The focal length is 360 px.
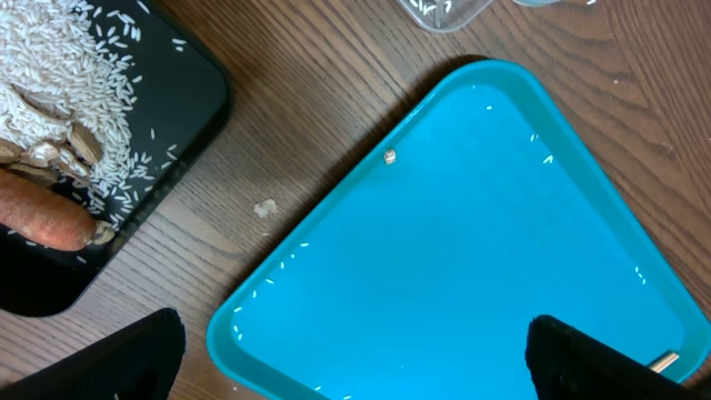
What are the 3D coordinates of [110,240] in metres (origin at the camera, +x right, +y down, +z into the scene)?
(-0.160, 0.025, 0.233)

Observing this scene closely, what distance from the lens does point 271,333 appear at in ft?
0.929

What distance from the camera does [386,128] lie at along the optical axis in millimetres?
239

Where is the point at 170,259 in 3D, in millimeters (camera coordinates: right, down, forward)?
(-129, 40, 249)

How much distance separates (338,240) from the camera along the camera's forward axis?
0.261 metres

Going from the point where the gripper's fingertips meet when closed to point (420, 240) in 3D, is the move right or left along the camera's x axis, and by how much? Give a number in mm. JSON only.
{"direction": "right", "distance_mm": 49}

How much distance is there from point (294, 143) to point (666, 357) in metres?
0.434

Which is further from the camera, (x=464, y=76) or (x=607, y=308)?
(x=607, y=308)

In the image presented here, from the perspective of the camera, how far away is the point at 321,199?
250 millimetres

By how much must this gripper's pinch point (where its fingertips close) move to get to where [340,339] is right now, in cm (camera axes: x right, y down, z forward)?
(-1.2, 7.9, 20.0)

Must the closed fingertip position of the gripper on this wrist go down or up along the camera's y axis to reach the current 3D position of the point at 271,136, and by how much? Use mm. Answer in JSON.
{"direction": "up", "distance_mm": 75}

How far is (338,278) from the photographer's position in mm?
273

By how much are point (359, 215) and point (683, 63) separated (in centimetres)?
25.7

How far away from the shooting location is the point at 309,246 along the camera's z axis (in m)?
0.259

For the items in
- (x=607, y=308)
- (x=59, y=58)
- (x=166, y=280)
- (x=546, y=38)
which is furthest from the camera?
(x=607, y=308)

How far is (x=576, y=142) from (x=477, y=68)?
0.303 feet

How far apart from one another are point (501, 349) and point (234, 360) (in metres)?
0.233

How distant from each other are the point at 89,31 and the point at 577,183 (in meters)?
0.331

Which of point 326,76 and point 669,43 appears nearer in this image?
point 326,76

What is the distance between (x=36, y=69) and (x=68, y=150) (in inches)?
1.72

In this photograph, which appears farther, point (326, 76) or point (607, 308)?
point (607, 308)

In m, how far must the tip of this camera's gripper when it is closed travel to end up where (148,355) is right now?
0.048

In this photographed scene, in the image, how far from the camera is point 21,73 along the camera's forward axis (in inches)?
7.38

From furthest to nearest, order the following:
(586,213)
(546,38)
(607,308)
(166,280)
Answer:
(607,308), (586,213), (166,280), (546,38)

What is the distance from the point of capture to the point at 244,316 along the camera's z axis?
10.74 inches

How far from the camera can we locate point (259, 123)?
0.226m

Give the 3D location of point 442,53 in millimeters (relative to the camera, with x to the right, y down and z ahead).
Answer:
(54, -93, 228)
